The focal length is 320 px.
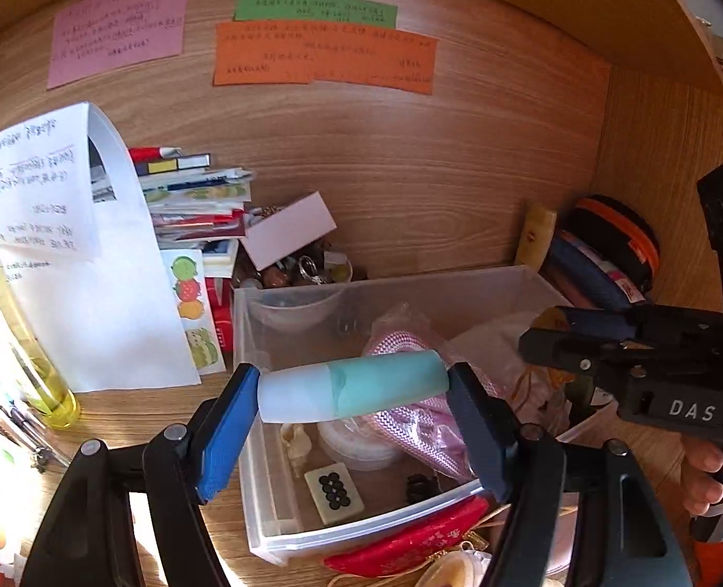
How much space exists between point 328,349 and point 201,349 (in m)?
0.106

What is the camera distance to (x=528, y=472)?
0.187 ft

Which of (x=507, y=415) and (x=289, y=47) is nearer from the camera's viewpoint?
(x=507, y=415)

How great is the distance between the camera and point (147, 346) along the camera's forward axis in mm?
192

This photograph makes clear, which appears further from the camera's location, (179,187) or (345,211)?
(345,211)

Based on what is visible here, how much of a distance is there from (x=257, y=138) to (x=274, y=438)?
0.244 m

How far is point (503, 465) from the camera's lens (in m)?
0.065

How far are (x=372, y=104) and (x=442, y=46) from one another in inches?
4.02

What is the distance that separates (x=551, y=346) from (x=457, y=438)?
0.078 meters

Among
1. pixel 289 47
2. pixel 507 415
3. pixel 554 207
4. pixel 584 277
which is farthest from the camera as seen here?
pixel 554 207

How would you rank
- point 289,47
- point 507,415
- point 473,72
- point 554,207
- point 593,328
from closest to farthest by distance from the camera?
point 507,415 → point 593,328 → point 289,47 → point 473,72 → point 554,207

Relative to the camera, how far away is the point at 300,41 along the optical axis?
8.21 inches

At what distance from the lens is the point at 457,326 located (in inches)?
11.15

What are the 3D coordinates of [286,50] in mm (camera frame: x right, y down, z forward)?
(-64, -210, 211)

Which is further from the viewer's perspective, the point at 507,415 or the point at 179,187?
the point at 179,187

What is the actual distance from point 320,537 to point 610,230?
1.461ft

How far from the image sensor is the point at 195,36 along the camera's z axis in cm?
17.5

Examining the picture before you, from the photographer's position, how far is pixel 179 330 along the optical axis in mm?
196

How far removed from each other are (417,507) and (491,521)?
0.070m

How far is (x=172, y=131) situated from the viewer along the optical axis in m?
0.219

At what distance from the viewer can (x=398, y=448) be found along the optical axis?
168mm

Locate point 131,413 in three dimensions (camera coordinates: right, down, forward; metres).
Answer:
(-0.178, 0.095, 0.188)

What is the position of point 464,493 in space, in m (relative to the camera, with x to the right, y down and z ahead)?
(0.042, 0.081, 0.106)
